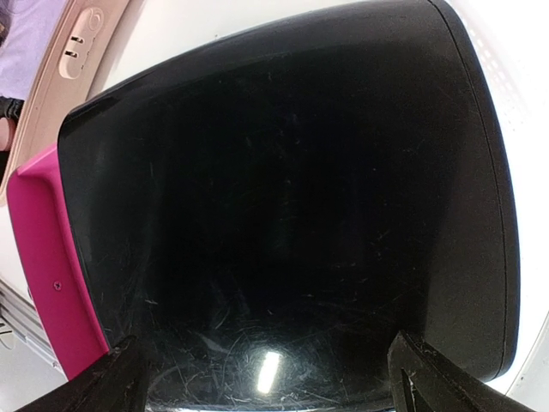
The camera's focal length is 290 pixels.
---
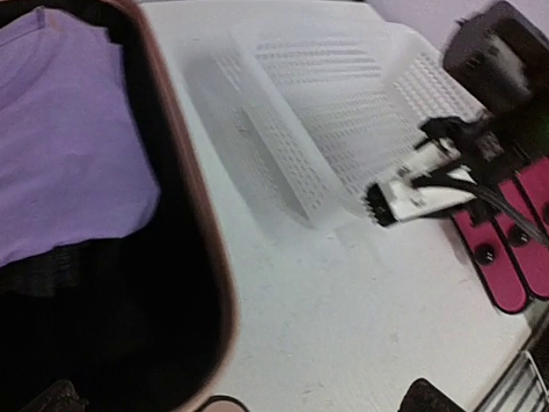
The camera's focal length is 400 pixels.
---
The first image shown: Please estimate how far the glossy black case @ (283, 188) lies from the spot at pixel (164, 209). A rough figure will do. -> Roughly 46 mm in a straight line.
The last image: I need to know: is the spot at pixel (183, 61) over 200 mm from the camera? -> Yes.
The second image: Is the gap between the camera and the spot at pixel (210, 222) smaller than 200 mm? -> No.
